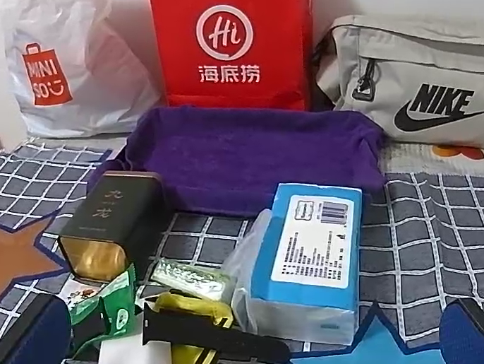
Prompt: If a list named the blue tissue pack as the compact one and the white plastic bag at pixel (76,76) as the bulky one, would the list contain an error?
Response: no

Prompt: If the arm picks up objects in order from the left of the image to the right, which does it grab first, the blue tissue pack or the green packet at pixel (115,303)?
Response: the green packet

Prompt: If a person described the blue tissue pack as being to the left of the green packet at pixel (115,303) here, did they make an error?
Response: yes

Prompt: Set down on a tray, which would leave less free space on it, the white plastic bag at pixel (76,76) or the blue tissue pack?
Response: the white plastic bag

